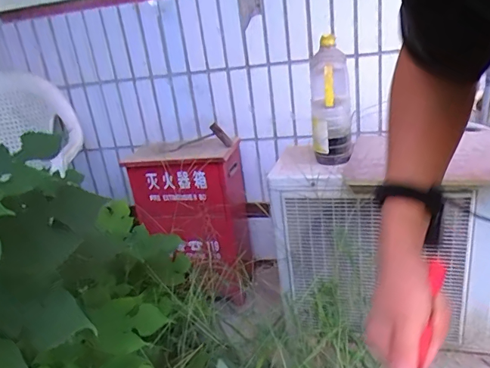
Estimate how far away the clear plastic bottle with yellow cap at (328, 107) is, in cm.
108.5
